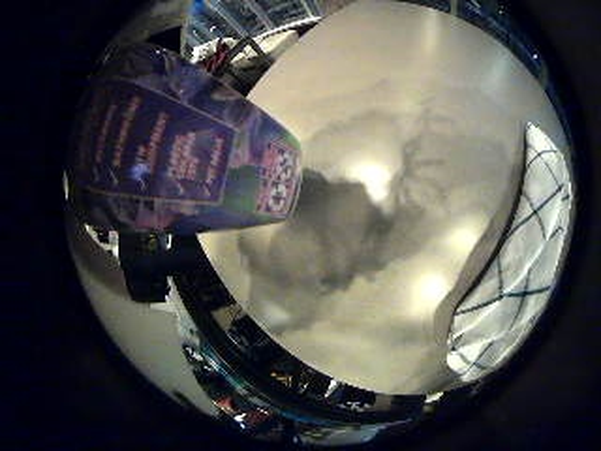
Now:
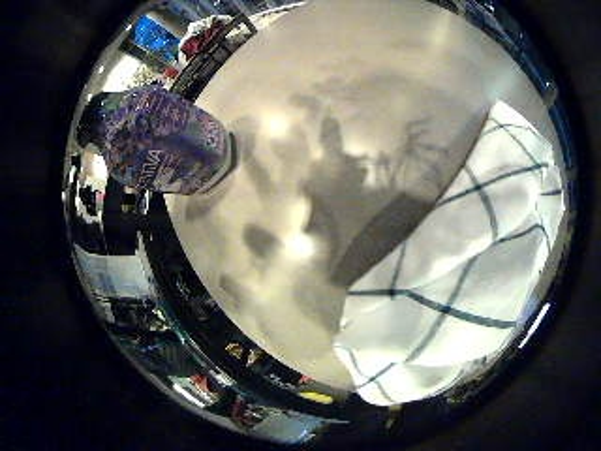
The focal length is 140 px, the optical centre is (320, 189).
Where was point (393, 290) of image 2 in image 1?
[501, 295]
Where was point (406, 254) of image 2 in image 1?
[501, 269]
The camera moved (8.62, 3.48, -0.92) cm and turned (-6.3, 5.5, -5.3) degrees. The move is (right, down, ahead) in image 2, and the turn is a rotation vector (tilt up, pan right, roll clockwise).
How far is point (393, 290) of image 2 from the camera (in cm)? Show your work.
Same point in image 1: (501, 295)
Lens distortion: too large to triangulate
Depth ≈ 5.9 cm
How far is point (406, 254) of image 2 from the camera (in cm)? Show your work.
Same point in image 1: (501, 269)
Lens distortion: too large to triangulate
Depth ≈ 7.1 cm
